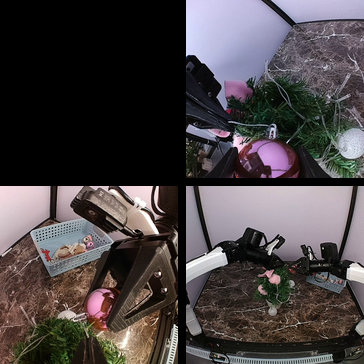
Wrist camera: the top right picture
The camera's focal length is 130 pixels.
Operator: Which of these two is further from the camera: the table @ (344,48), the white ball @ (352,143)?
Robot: table
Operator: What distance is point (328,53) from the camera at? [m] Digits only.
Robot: 0.446
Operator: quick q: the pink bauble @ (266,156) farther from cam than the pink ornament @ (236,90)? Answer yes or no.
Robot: No.
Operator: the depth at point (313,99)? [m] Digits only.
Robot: 0.148
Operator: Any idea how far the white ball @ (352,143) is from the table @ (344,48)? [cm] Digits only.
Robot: 36.1
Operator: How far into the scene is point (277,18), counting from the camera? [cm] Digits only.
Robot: 73.7
